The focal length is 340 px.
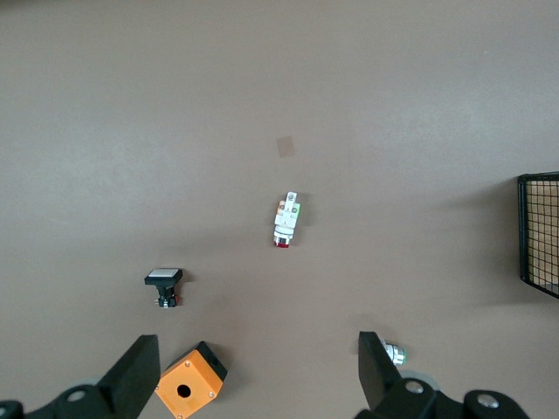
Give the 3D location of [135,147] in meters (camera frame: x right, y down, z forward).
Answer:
(-0.235, -0.105, 0.540)

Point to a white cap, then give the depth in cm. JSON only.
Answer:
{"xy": [164, 283], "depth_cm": 52.6}

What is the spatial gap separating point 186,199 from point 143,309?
0.205m

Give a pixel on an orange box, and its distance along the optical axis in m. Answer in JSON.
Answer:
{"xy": [186, 384], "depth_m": 0.505}

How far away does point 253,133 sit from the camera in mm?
518

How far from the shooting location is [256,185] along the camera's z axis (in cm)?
52.7

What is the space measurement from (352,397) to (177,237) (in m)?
0.387

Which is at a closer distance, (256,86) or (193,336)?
(256,86)

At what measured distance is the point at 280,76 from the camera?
19.85 inches

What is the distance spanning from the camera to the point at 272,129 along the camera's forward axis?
514mm

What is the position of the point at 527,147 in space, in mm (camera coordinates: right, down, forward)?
(351, -94, 480)

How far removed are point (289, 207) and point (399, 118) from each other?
207 mm

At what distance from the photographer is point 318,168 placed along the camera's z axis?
51.4cm

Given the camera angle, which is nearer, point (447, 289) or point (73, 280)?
point (447, 289)

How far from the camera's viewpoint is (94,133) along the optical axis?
1.787 ft

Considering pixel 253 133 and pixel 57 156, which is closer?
pixel 253 133

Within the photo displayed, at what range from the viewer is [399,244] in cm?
51.4

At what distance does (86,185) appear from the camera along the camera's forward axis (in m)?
0.556

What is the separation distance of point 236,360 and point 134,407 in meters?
0.472
